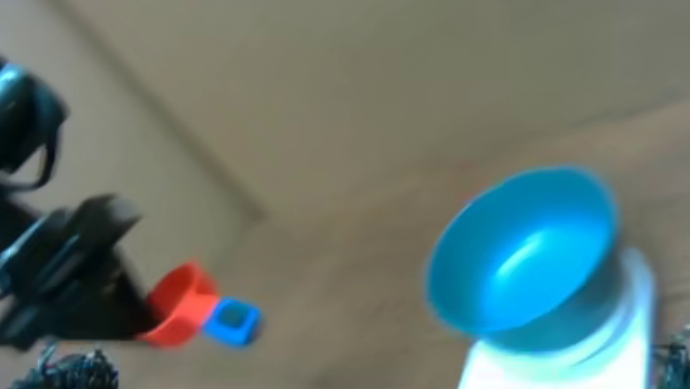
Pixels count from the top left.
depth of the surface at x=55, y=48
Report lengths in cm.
99

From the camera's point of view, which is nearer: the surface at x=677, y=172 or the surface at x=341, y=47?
surface at x=677, y=172

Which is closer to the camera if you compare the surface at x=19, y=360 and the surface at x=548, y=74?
surface at x=548, y=74

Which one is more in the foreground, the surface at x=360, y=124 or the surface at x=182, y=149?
surface at x=360, y=124

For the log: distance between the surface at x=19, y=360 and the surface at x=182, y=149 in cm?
44

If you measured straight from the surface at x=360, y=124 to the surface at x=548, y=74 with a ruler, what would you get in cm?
30

